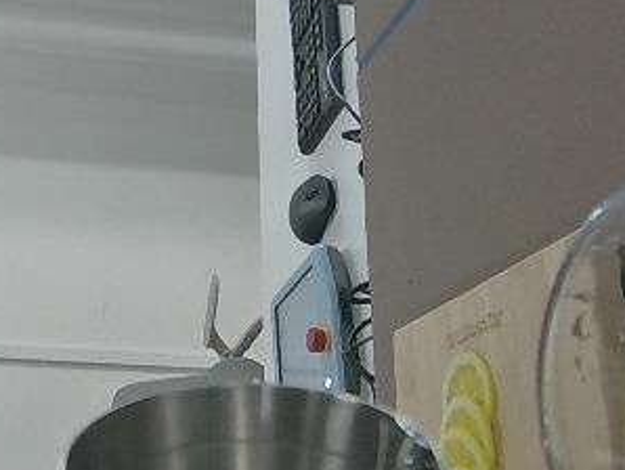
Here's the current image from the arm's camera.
please estimate depth for the surface at x=139, y=278 Answer: Somewhere near 272.7 cm.
What's the distance between the surface at x=498, y=204 and the surface at x=447, y=32? Answer: approx 15.1 cm
Which is further off, the surface at x=514, y=189 or the surface at x=596, y=221? Answer: The surface at x=514, y=189 is more distant.
Which is the far one, the surface at x=120, y=202 or the surface at x=447, y=32? Answer: That's the surface at x=120, y=202.
camera to the surface at x=512, y=177 distance pls Answer: Somewhere near 60.6 cm.
I'd like the distance from the camera to the surface at x=498, y=204. Answer: 62.0 cm from the camera.
